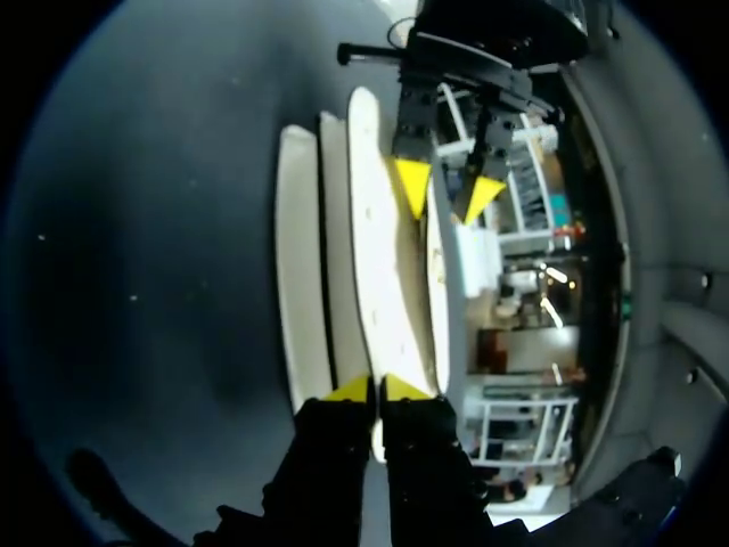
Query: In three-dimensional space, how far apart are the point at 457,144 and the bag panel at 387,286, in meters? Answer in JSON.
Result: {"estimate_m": 3.027}
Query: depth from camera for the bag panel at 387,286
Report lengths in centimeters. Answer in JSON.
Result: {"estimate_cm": 12.7}
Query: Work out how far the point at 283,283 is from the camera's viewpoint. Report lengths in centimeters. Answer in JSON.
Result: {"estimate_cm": 12.5}
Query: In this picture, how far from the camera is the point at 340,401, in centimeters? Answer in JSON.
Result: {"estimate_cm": 7.7}
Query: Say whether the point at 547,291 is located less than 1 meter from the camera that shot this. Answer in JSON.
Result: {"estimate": false}
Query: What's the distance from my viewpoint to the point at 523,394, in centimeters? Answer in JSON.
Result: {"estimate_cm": 250.0}
